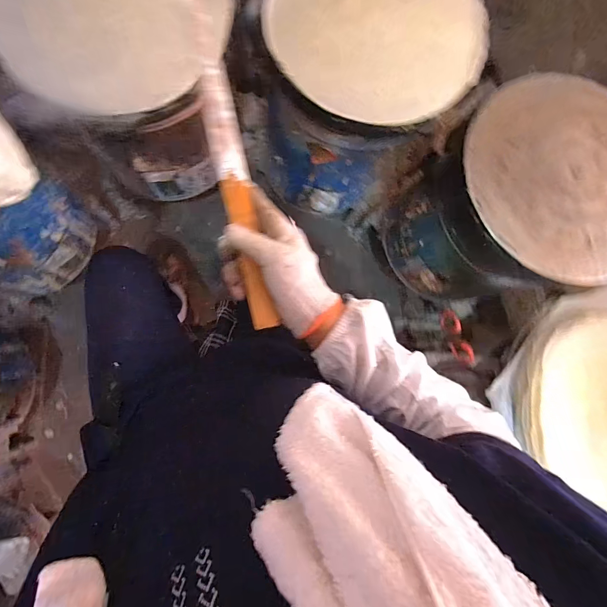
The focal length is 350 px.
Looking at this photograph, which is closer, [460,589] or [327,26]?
[460,589]

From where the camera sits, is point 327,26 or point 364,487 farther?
point 327,26

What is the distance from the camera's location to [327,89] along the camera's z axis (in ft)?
1.95

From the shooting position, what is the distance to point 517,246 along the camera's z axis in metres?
0.66

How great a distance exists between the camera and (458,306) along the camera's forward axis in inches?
42.46

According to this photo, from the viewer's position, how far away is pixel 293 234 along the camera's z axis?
38.1 cm

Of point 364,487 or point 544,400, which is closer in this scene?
point 364,487

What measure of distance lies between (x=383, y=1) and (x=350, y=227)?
0.72m

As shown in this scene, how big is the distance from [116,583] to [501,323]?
4.115ft

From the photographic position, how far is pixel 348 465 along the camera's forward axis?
212 mm

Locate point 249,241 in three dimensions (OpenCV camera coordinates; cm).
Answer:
(-6.1, -6.7, 36.3)

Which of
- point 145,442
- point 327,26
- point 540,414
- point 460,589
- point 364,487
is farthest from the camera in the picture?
point 540,414

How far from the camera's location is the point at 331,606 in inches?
6.41

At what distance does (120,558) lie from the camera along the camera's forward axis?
36.5 centimetres

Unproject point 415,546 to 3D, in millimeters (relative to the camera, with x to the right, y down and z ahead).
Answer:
(48, 108, 167)

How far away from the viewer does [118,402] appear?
1.572 ft

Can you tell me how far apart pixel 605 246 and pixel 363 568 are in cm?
74.6

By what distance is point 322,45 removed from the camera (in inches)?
23.36

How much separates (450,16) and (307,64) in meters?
0.28

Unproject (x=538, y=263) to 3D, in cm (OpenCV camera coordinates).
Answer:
(40.5, -7.3, 66.0)

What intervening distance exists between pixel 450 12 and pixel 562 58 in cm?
66.5

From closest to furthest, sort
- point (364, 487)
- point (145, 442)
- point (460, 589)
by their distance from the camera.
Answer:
1. point (460, 589)
2. point (364, 487)
3. point (145, 442)

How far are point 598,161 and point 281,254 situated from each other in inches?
26.80
